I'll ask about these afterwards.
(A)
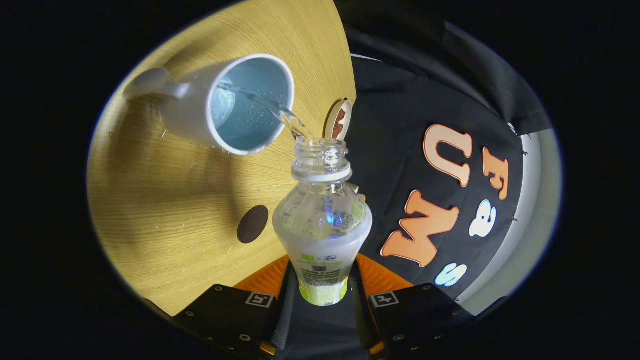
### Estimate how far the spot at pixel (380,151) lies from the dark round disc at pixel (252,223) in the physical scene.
60.4cm.

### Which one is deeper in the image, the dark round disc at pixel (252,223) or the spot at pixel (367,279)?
The dark round disc at pixel (252,223).

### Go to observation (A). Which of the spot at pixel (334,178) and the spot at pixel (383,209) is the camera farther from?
The spot at pixel (383,209).

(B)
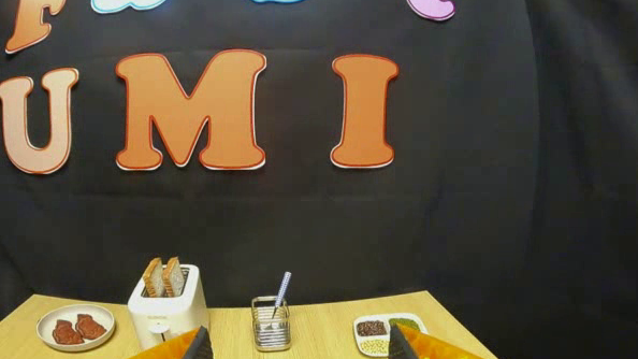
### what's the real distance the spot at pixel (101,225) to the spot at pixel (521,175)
112.7cm.

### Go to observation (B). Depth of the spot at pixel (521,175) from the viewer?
87.0cm.

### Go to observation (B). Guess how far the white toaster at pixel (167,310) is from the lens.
50.8cm.

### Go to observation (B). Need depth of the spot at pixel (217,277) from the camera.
80.5cm.

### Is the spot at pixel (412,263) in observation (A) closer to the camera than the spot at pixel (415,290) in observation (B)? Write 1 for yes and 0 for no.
1

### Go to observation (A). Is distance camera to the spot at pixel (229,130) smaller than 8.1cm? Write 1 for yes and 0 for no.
0

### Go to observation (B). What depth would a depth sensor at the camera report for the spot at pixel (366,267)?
85.9cm.

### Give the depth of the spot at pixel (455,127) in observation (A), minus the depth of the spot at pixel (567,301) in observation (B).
-13.9cm.

